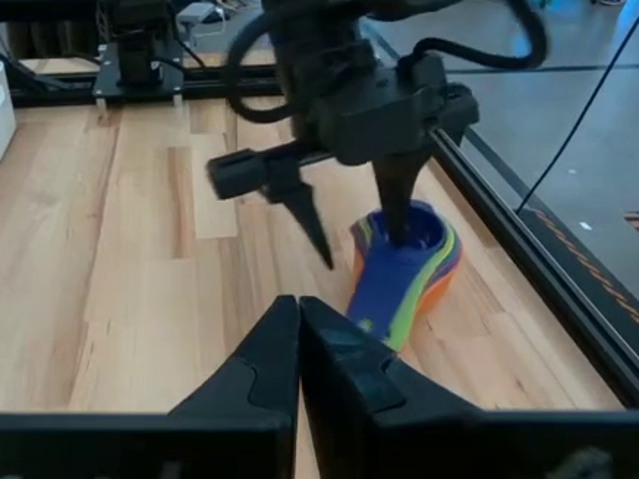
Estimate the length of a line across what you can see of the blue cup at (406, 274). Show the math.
Physical size ≈ 8.1 cm
Edge pixels: (350, 232), (437, 298)
Apparent size = √((437 - 350)² + (298 - 232)²) = 109 px
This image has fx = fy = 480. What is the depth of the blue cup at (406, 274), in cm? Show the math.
Depth = focal length × physical size / apparent size = 480 × 8.1 / 109 = 35.7 cm
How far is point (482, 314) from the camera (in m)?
0.396
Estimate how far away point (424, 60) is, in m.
0.261
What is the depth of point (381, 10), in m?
0.235
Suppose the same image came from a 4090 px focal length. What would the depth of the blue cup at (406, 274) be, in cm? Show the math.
Depth = focal length × physical size / apparent size = 4090 × 8.1 / 109 = 303.9 cm
